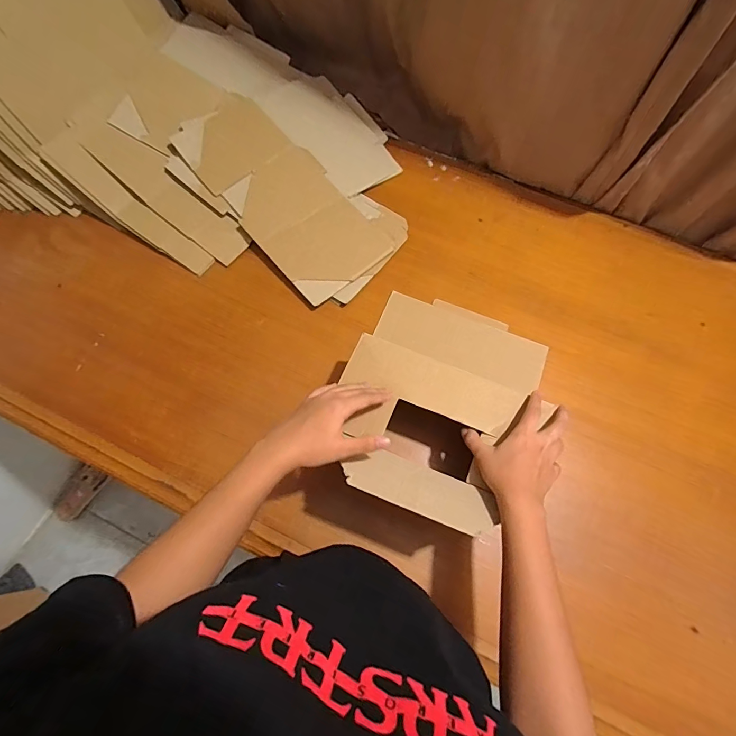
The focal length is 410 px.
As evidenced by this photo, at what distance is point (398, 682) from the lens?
0.700 feet

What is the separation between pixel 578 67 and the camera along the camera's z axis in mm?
558

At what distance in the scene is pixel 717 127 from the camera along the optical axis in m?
0.57

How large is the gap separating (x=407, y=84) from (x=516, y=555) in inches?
33.83

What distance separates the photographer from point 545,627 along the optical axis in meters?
0.36

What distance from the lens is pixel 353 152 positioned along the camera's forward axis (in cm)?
75.5

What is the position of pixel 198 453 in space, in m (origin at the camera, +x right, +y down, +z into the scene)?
(-0.239, 0.120, 0.579)

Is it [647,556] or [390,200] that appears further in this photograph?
[390,200]

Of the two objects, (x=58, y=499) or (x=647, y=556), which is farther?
(x=58, y=499)

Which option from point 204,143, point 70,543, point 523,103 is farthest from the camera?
point 70,543

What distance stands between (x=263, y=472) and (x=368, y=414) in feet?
0.49

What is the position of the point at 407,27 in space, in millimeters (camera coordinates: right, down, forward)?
(70, -593, 716)

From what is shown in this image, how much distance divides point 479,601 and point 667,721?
252 millimetres

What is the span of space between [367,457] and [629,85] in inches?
23.57

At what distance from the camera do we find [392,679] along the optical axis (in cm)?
21.4

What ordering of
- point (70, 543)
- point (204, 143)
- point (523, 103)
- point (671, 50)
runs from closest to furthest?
point (671, 50), point (523, 103), point (204, 143), point (70, 543)

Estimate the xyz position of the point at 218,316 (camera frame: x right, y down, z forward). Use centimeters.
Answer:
(-24.2, -8.3, 66.5)

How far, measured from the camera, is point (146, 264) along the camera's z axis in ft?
2.27

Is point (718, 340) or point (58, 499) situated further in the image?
point (58, 499)

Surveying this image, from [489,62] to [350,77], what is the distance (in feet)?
1.26

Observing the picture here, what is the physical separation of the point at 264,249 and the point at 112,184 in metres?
0.28

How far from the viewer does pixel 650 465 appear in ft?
1.96

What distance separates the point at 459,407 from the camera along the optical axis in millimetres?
519
